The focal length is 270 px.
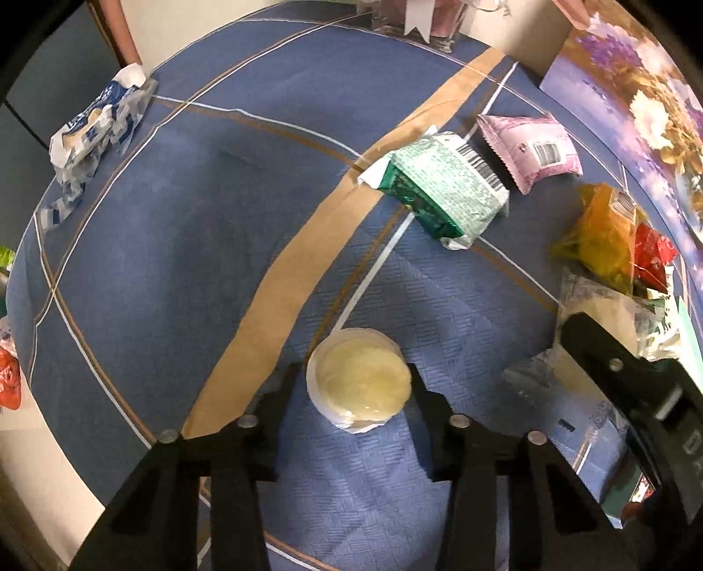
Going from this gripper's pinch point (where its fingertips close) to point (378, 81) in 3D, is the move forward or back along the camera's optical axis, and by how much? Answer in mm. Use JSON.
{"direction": "forward", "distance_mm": 37}

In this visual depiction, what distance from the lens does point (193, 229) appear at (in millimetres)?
132

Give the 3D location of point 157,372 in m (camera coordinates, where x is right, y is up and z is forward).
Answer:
(-0.103, -0.039, 0.114)

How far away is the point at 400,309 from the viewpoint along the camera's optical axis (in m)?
0.13

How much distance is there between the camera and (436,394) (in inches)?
3.60

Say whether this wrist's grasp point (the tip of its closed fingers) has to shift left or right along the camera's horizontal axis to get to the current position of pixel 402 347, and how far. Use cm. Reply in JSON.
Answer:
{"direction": "right", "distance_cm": 2.4}

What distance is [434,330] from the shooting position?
0.12 m

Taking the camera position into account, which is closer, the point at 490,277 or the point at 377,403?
the point at 377,403

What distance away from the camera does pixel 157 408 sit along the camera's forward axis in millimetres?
110

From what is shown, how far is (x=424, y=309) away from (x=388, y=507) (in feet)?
0.33

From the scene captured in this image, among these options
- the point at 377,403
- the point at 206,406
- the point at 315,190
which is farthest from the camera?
the point at 315,190

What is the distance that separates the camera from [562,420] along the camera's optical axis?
0.11 meters

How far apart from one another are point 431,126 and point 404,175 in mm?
73

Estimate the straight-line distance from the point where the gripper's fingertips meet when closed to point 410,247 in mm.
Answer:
69

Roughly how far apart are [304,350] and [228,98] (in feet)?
0.70

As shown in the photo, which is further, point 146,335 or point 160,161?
point 160,161

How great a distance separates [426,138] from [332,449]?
0.16m

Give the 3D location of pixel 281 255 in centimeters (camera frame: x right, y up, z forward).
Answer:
(-3.4, 2.3, 13.0)

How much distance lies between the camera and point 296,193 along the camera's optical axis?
0.14m

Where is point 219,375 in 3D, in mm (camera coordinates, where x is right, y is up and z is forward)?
(-63, -36, 116)

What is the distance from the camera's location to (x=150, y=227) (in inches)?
5.21

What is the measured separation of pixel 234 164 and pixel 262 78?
0.11 m

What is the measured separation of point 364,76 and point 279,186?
5.43 inches

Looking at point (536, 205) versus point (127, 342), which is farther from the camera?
point (536, 205)

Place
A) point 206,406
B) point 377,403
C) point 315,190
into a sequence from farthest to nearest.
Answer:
point 315,190 > point 206,406 > point 377,403

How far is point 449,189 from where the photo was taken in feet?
0.38

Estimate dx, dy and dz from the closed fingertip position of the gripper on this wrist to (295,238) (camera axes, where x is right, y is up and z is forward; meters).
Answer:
(-0.028, 0.066, 0.001)
